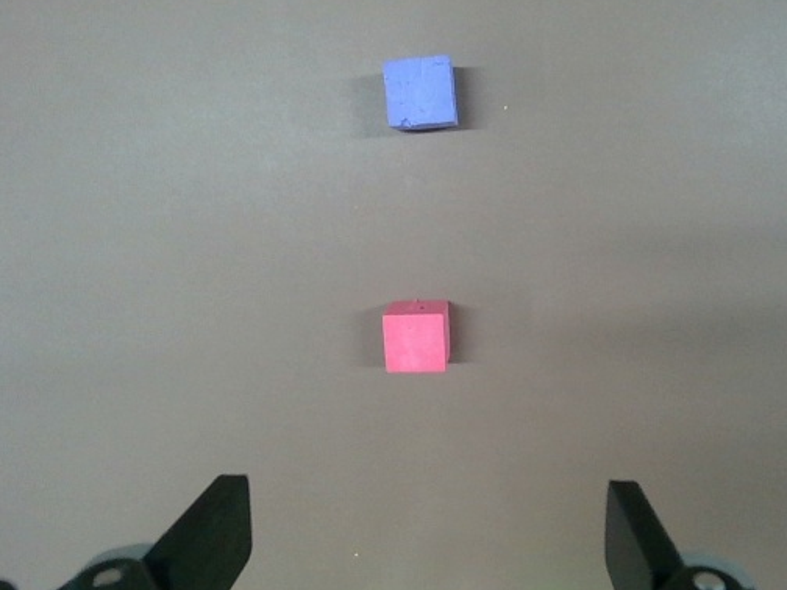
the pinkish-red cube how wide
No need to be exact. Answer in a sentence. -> Edge to edge, the pinkish-red cube spans 63 mm.
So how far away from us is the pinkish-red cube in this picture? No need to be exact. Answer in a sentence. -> Along the camera's viewing axis, the pinkish-red cube is 591 mm out.
